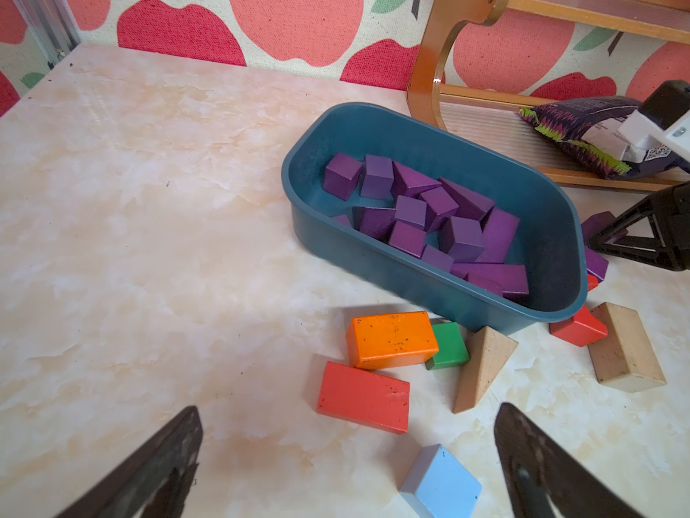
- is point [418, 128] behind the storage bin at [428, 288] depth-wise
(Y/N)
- Y
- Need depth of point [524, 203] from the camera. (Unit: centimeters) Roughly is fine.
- 29 cm
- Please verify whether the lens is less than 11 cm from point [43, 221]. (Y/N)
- N
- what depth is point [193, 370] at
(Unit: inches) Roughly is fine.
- 8 in
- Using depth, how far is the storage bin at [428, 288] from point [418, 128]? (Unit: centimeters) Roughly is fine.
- 16 cm
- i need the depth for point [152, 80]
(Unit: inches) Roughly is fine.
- 15 in
